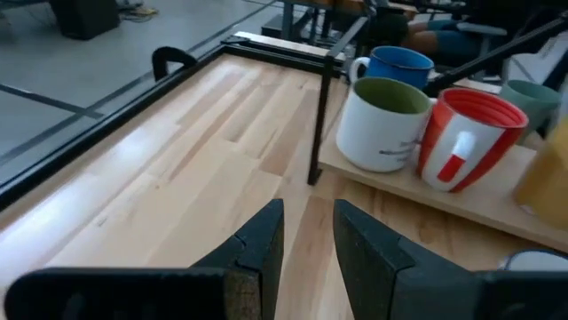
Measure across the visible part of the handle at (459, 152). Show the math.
True size ~ 5.6 cm
Opposite edges: (445, 181), (470, 132)
Apparent size = sqrt((470 - 445)**2 + (181 - 132)**2) = 55 px
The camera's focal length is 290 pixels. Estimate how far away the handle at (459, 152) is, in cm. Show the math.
Distance from the camera = focal length * true size / apparent size = 290 * 5.6 / 55 = 29.5 cm
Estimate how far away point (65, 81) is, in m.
2.22
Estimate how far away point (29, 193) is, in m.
0.34
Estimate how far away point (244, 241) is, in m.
0.07
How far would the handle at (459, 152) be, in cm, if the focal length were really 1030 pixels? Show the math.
Distance from the camera = focal length * true size / apparent size = 1030 * 5.6 / 55 = 104.9 cm
